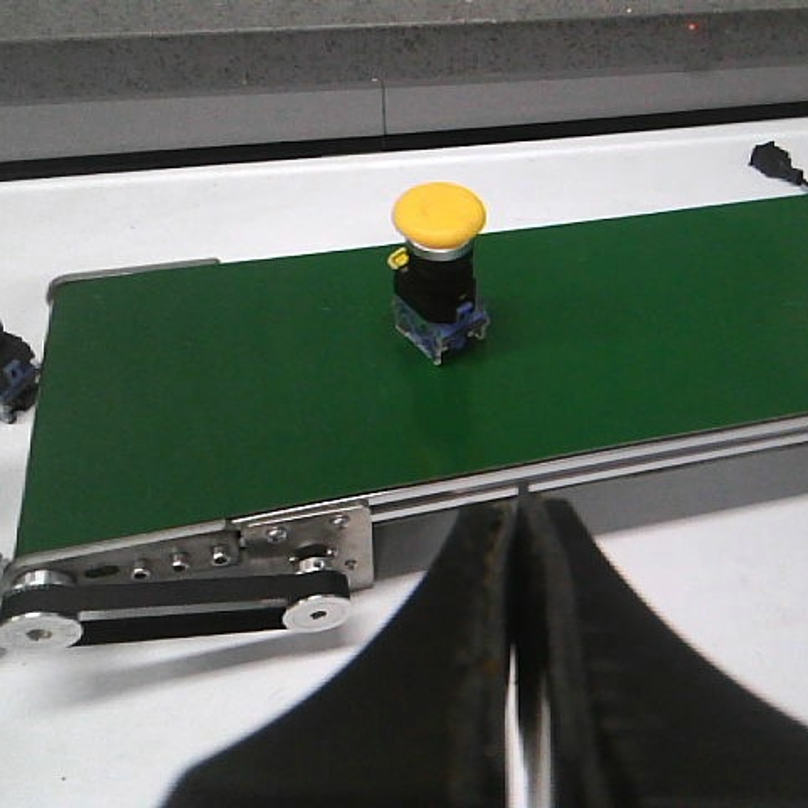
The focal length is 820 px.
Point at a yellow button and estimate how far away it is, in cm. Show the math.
Location: (436, 214)
Edge pixels: (393, 215), (485, 215)
Span in pixels = 485 - 393 = 92 px
Physical span ≈ 3.6 cm
Depth = focal length · physical span / span in pixels = 820 · 3.6 / 92 = 32.1 cm
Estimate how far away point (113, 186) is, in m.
0.552
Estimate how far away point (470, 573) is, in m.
0.097
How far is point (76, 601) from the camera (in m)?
0.294
